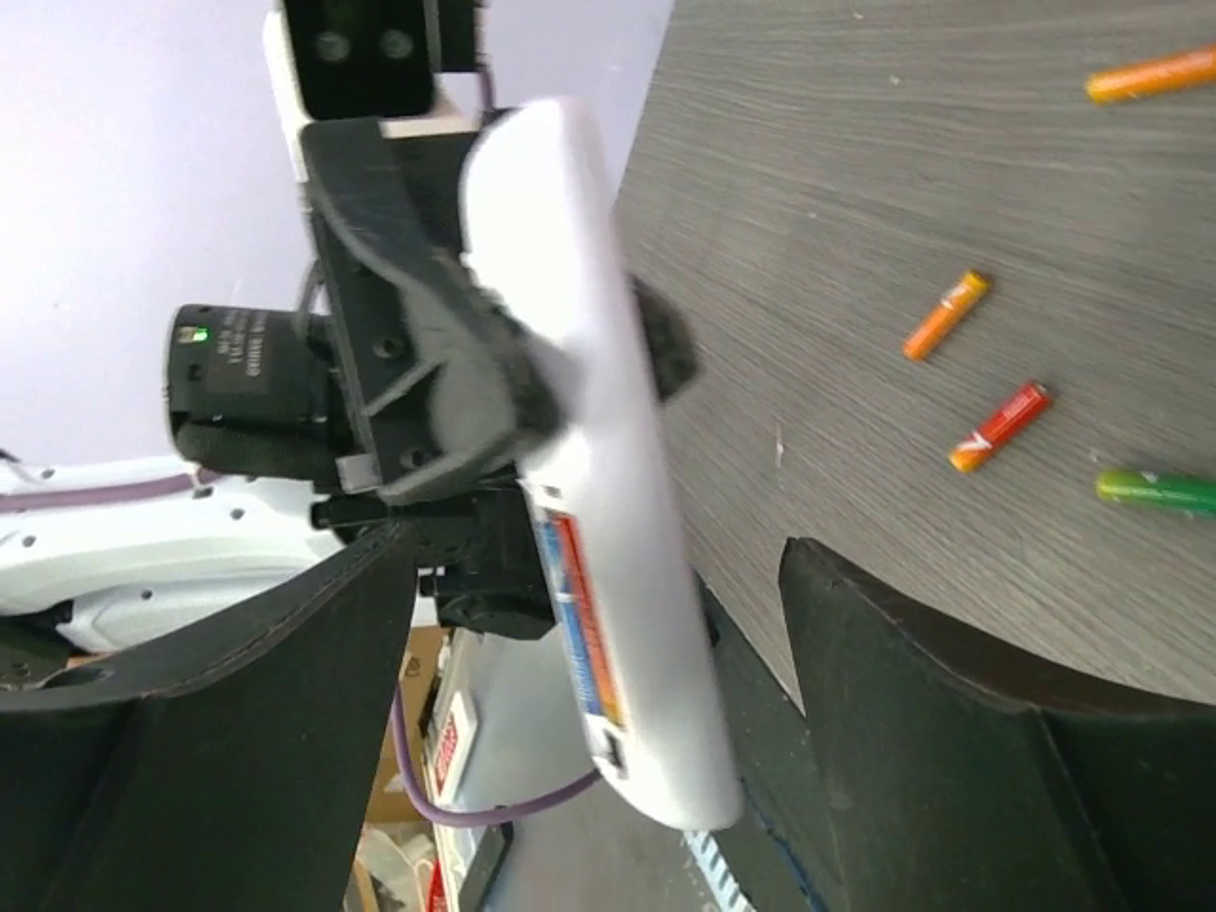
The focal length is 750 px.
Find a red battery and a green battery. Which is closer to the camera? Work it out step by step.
Red battery: at (1028, 403), depth: about 26.4 cm
Green battery: at (1121, 485), depth: about 23.1 cm
Depths: 23.1 < 26.4
Closer to the camera: green battery
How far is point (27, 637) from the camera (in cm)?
36.2
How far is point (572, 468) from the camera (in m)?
0.133
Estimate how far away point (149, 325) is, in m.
0.609
